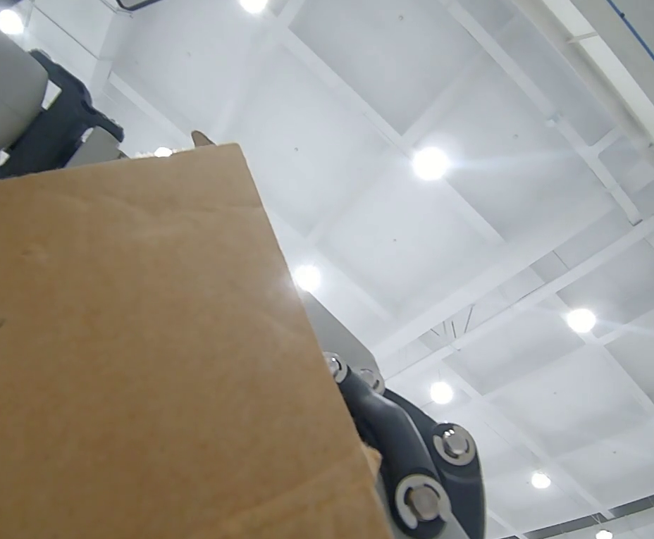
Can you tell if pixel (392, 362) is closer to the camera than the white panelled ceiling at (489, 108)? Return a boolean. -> False
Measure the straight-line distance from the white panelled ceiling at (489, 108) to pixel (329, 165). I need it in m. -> 2.165 m
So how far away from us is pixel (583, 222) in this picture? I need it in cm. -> 435.3 cm
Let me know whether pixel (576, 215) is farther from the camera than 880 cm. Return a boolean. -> False
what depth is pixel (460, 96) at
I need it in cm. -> 437.3 cm
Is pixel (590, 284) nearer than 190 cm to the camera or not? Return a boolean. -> False
